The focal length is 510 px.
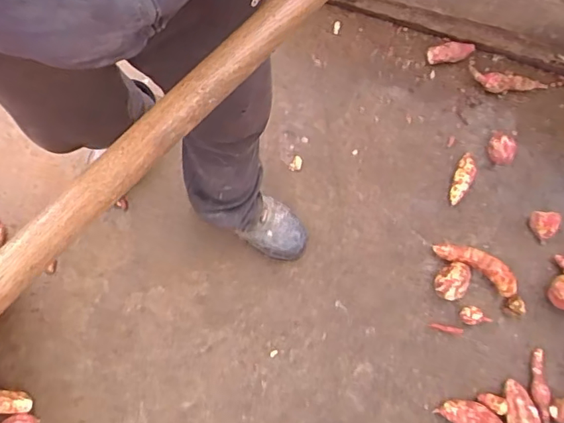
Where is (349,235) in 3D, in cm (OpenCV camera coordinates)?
(16.4, 5.7, 125.4)

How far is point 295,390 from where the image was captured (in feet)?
3.892

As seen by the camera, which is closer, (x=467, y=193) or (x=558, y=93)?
(x=467, y=193)

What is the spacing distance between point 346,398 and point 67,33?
104.2cm

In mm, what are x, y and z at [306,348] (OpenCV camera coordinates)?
(57, 318, 1194)

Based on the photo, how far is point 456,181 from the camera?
4.081 feet

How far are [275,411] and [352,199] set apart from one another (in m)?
0.528

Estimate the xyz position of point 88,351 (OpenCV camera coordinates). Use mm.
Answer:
(-451, 327, 1180)

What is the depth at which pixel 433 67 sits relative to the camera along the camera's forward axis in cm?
135.3

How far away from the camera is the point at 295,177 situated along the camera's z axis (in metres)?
1.282

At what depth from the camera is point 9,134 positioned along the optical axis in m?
1.292

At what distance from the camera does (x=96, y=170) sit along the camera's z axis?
1.220ft

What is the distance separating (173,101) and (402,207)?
0.954m

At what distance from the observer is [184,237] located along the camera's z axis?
1240 millimetres

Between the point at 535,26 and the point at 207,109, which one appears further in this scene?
the point at 535,26

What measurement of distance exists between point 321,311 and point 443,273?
294mm

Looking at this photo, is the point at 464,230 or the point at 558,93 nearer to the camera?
the point at 464,230

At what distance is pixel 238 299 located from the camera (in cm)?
120.9

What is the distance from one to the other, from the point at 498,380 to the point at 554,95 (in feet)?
2.594

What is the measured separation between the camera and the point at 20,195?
1.253 metres

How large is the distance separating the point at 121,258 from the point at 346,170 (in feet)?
1.938

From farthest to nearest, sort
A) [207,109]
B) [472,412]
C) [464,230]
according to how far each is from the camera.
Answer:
[464,230], [472,412], [207,109]

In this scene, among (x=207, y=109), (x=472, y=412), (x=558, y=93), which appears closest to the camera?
(x=207, y=109)
